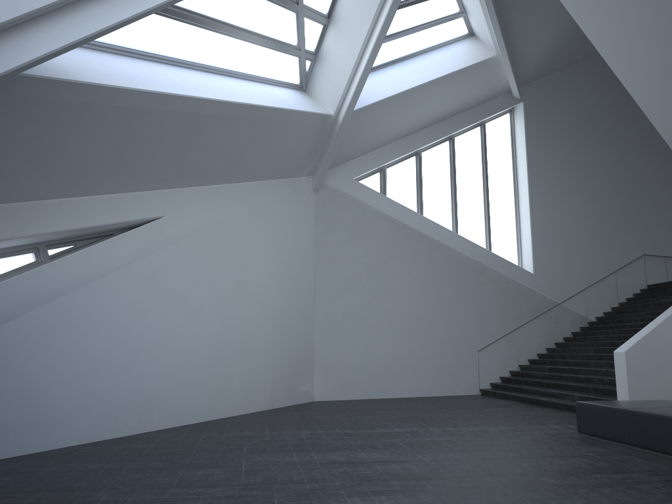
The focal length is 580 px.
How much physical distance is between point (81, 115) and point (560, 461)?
24.4 ft

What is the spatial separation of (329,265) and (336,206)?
1682 mm

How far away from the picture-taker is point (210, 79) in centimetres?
1066

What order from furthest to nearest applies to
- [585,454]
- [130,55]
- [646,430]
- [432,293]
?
[432,293]
[130,55]
[585,454]
[646,430]

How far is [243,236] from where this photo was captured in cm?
1248

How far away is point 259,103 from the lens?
11241 mm

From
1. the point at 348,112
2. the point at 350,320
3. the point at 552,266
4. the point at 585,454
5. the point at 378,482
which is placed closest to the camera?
the point at 378,482

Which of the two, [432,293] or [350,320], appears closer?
[350,320]

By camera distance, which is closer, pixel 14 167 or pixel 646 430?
pixel 646 430

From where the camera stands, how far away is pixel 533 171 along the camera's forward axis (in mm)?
19377

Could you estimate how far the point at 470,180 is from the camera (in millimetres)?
19012

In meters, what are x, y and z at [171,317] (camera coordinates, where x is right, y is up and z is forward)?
(-2.87, -1.14, 10.15)

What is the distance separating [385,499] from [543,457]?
9.49ft

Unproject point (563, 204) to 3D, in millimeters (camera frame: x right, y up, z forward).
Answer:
(7694, 1610, 19692)

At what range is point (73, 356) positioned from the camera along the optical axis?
818cm

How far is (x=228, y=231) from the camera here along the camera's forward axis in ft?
39.3

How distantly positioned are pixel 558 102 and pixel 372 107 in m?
8.71

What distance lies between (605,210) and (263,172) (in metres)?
13.2

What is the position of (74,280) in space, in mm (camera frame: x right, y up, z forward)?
(-3740, -408, 8322)

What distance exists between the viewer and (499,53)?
17.0 m

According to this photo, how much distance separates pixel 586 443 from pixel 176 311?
6.87 meters

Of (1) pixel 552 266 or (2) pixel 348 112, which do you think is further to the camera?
(1) pixel 552 266

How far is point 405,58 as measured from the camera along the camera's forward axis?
16159 mm
